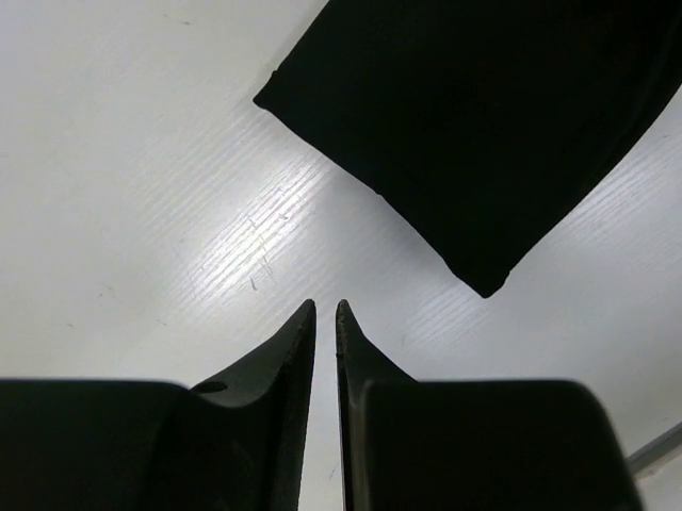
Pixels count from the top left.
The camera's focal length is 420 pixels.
How far is the point at 469,278 from where the picture was taken?
A: 3.7 inches B: 10.1 inches C: 2.3 inches D: 6.2 inches
B: 10.1 inches
How far off is the point at 204,172 from whoever took this picture?
A: 10.2 inches B: 5.0 inches
A: 10.2 inches
closer to camera: the point at 95,471 or the point at 587,196?
A: the point at 587,196 B: the point at 95,471
B: the point at 95,471
I'm wondering how far the point at 587,196 is from the point at 469,278.
A: 3.5 inches B: 7.5 inches
A: 3.5 inches
Any idea how far the point at 92,153 is from the point at 206,127?
A: 5.8 inches B: 2.9 inches
B: 2.9 inches
Tell me the distance between the camera and the point at 218,51.
A: 5.2 inches B: 9.6 inches
B: 9.6 inches
